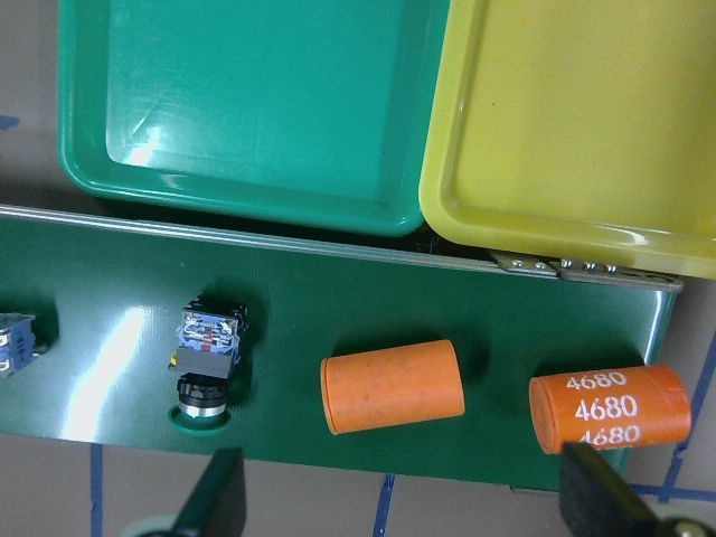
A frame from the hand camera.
A string stretched from the point at <680, 53> to the point at <577, 427> would measure 25.8 cm.
From the lens, the point at <577, 427> is about 29.6 cm away.
The distance from the point at <92, 82> to the point at <207, 56> is 7.7 cm.
The depth of the point at <207, 56> is 34.8 cm.
